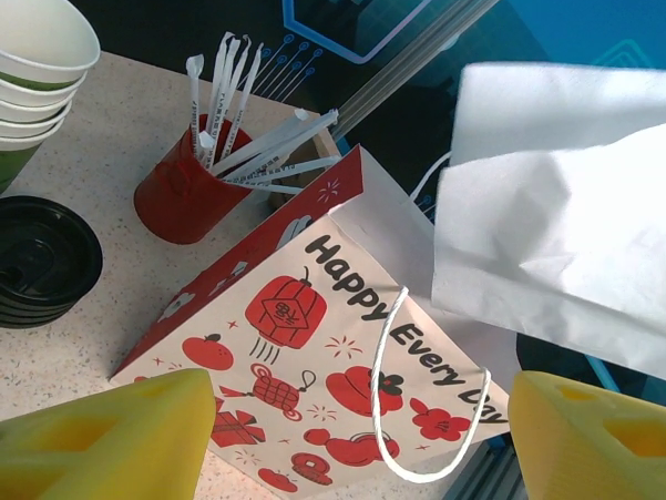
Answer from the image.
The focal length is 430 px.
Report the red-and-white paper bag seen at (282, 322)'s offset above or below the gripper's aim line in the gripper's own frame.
10.6cm down
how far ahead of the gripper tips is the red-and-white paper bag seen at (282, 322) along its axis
about 15.6cm
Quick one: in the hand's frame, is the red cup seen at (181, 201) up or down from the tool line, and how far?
9.4cm down
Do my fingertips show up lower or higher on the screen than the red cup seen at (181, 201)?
lower
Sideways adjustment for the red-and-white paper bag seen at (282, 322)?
5.1cm left
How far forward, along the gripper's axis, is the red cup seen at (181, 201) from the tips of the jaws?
about 32.7cm
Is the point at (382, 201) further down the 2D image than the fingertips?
no
